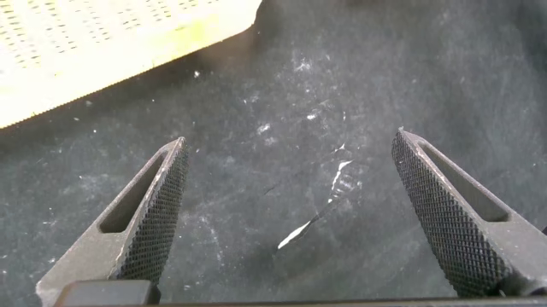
<question>Of point (265, 68) and point (487, 259), which one is farther from the camera? Reply in plain English.</question>
<answer>Comparing point (265, 68) and point (487, 259), the more distant object is point (265, 68).</answer>
<question>The black table at (291, 136) — depth, in metres? Reply in plain English.</question>
<answer>From the look of it, the black table at (291, 136) is 0.299 m from the camera.</answer>
<question>Could you figure out which of point (492, 246) and point (38, 41) is farther away? Reply in plain English.</question>
<answer>When point (492, 246) and point (38, 41) are compared by camera distance, the farther is point (38, 41).</answer>
<question>From where this photo was taken, how far away is point (321, 275), in metres? Reply in plain English.</question>
<answer>Measured from the camera, point (321, 275) is 0.295 m away.</answer>
<question>How much distance separates the camera from point (22, 209), in metres? Reply in plain English.</question>
<answer>Along the camera's viewing axis, point (22, 209) is 0.225 m out.</answer>
<question>If you measured straight from point (321, 275) to the black table at (291, 136) with a ruler, what would you get, in metres? Reply in plain English.</question>
<answer>The actual distance between point (321, 275) and the black table at (291, 136) is close to 0.152 m.</answer>
